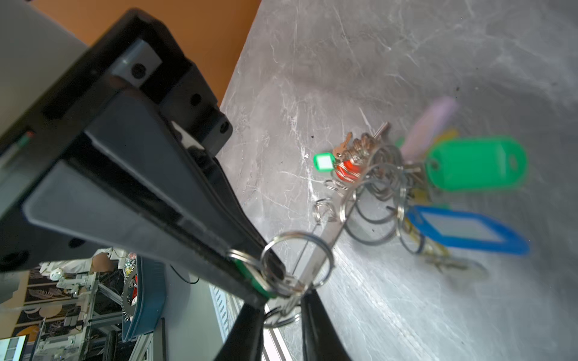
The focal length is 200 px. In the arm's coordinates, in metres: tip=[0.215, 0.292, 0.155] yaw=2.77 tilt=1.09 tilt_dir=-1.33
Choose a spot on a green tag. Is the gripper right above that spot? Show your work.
Green tag: at (258, 287)
Spot straight below the gripper: (393, 271)
Error right in the picture ≈ 0.013 m (measured parallel to the ground, though from here the point appears left of the landing spot)
Error up in the picture ≈ 0.004 m
Picture right, in the arm's axes = (cos(yaw), sin(yaw)) = (cos(2.77), sin(2.77)) = (-0.932, 0.363)
Picture up, in the arm's axes = (-sin(yaw), cos(yaw)) = (-0.363, -0.932)
Move = error right · picture right + error up · picture up = 0.013 · (-0.932, 0.363) + 0.004 · (-0.363, -0.932) = (-0.014, 0.001) m
New position = tip + move = (0.215, 0.292) + (-0.014, 0.001) = (0.201, 0.293) m
Distance to move = √((-0.014)² + 0.001²) = 0.014 m
Lined up (within 0.02 m)? 0.014 < 0.02, so yes
